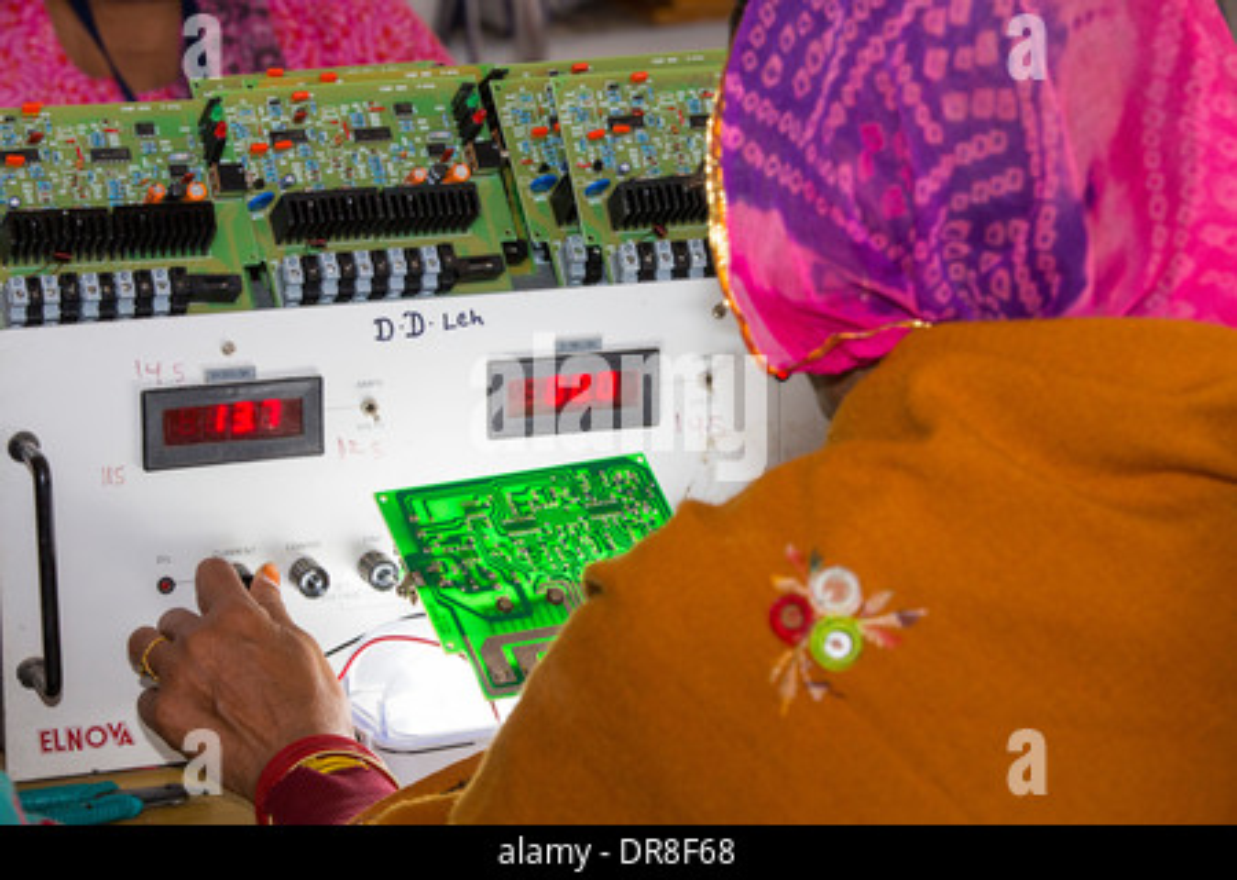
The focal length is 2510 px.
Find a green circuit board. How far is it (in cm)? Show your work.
Pixel: (369, 180)
Endpoints: (229, 141), (515, 224)
Apparent size = √((515 - 229)² + (224 - 141)²) = 298 px
True size ≈ 17.8 cm
Depth = focal length × true size / apparent size = 2510 × 17.8 / 298 = 149.9 cm
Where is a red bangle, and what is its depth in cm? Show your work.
Pixel: (306, 754)
Endpoints: (259, 782), (364, 746)
Apparent size = √((364 - 259)² + (782 - 746)²) = 111 px
True size ≈ 5.7 cm
Depth = focal length × true size / apparent size = 2510 × 5.7 / 111 = 128.9 cm
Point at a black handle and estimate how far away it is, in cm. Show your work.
Pixel: (48, 581)
Endpoints: (34, 435), (50, 702)
Apparent size = √((50 - 34)² + (702 - 435)²) = 267 px
True size ≈ 14.7 cm
Depth = focal length × true size / apparent size = 2510 × 14.7 / 267 = 138.2 cm
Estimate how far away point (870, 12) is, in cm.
108.8
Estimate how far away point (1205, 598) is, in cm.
105.7
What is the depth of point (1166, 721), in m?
1.056
